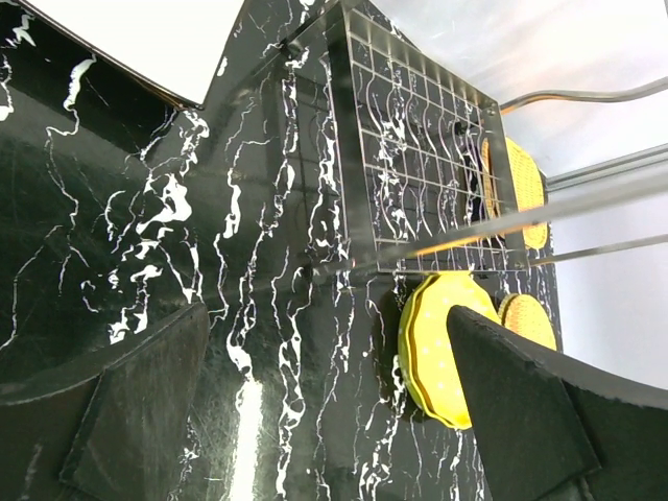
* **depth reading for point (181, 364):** 11.7 cm
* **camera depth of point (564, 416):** 7.5 cm
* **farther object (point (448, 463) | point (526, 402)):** point (448, 463)
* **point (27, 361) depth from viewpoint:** 25.0 cm
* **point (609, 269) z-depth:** 87.9 cm
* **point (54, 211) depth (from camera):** 27.4 cm
